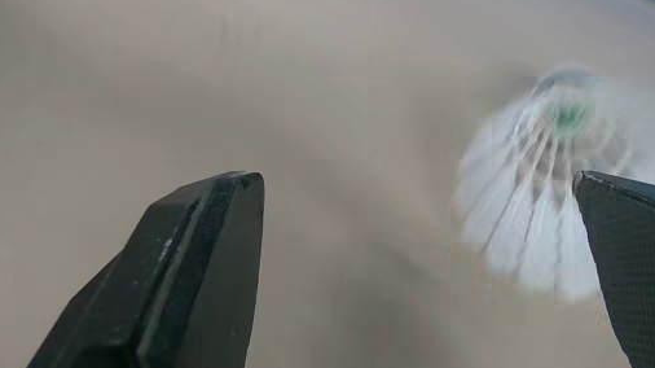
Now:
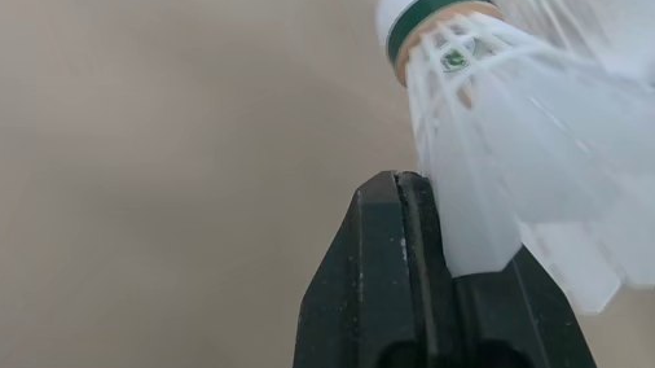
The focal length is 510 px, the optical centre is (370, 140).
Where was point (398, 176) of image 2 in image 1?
on the gripper
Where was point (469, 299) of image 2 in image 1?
on the gripper
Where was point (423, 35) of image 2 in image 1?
moved
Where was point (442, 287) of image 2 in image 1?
on the gripper
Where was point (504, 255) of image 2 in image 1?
moved
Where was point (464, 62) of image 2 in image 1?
moved
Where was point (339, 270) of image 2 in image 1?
on the gripper
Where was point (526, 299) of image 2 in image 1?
on the gripper
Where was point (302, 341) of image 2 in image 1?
on the gripper
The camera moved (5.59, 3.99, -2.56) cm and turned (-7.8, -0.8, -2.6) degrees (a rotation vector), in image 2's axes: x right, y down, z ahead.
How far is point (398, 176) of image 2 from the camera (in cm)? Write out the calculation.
Same point in image 1: it moves with the camera, so can't triangulate
Depth ≈ 7.8 cm
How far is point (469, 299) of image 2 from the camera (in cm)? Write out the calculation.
Same point in image 1: it moves with the camera, so can't triangulate
Depth ≈ 6.1 cm
